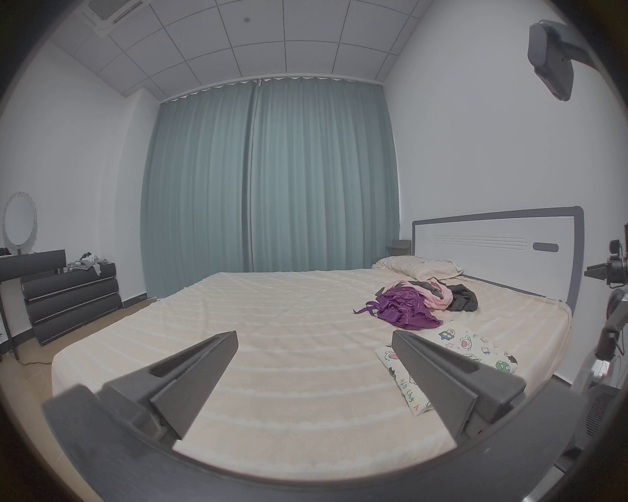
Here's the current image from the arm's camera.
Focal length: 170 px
**Given 4 m, is point (368, 128) nearer the camera than that?**
yes

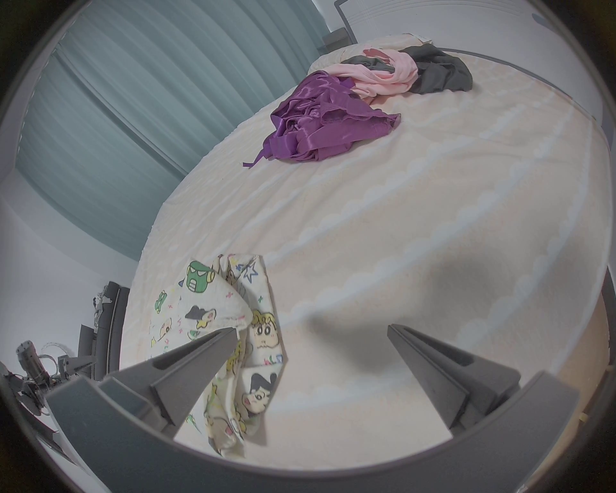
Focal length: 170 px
**Given 0.06 m, is point (427, 309) nearer the camera than that?**
no

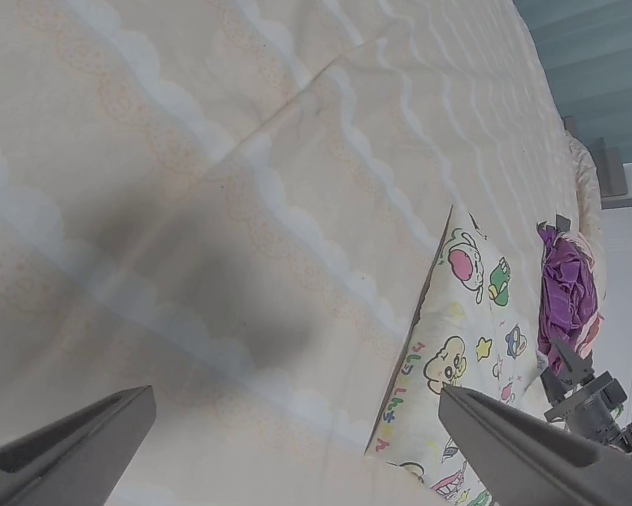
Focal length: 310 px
**Given 0.24 m, is point (246, 148) nearer the camera than that?**
yes

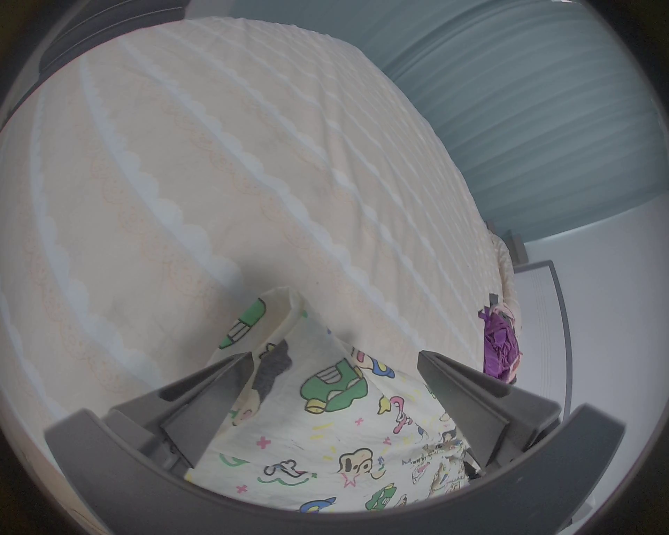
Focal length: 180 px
**Given 0.16 m, is point (272, 253) nearer the camera than that?**
yes

